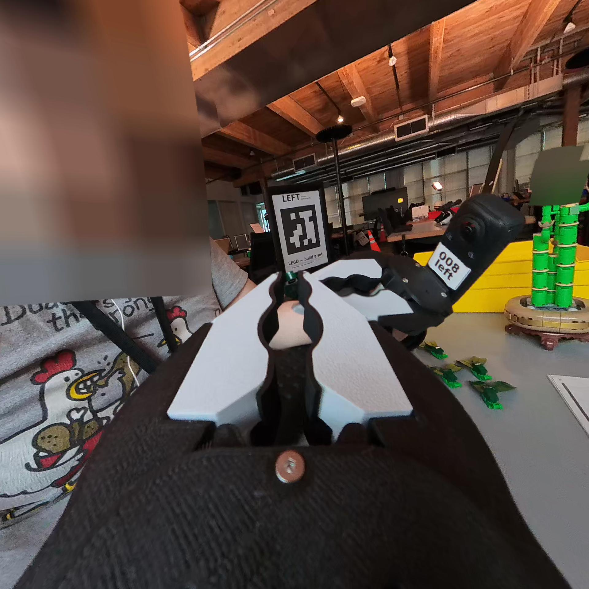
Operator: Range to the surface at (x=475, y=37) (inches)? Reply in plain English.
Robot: The distance from the camera to the surface at (x=475, y=37) is 157.6 in.
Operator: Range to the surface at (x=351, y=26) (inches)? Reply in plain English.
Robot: The distance from the camera to the surface at (x=351, y=26) is 90.2 in.
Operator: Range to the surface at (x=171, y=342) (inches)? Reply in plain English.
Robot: The distance from the camera to the surface at (x=171, y=342) is 12.8 in.
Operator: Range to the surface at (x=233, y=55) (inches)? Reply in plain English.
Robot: The distance from the camera to the surface at (x=233, y=55) is 111.0 in.
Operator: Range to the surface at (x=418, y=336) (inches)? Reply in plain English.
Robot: The distance from the camera to the surface at (x=418, y=336) is 10.8 in.
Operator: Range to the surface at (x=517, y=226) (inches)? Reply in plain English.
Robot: The distance from the camera to the surface at (x=517, y=226) is 7.1 in.
